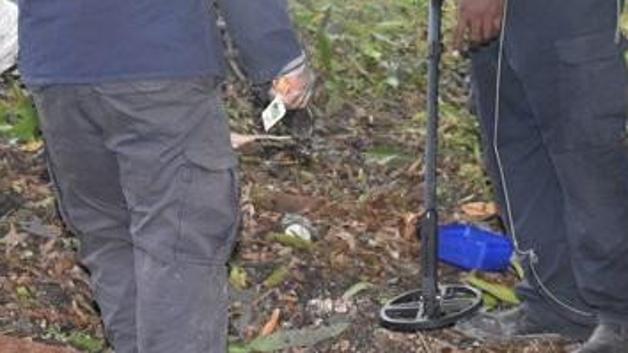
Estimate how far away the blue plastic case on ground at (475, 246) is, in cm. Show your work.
Edges: (437, 242), (513, 252)
Physical size ≈ 27.4 cm
Apparent size = √((513 − 437)² + (252 − 242)²) = 77 px
Focal length ≈ 1410 px
Distance = focal length × physical size ÷ apparent size = 1410 × 27.4 ÷ 77 = 501.7 cm
